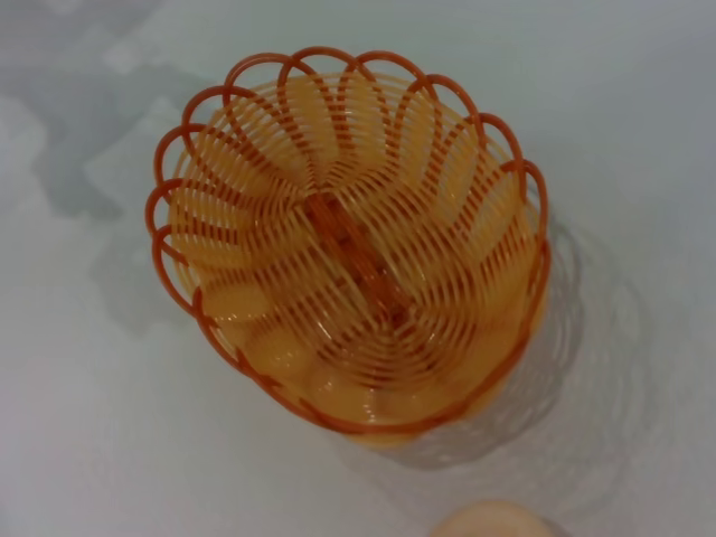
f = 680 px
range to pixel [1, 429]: 30 centimetres
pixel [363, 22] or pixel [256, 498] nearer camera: pixel [256, 498]
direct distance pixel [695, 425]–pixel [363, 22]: 29 centimetres
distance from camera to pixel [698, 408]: 25 centimetres
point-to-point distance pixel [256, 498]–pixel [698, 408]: 17 centimetres
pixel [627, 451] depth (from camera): 25 centimetres
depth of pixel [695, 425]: 25 centimetres
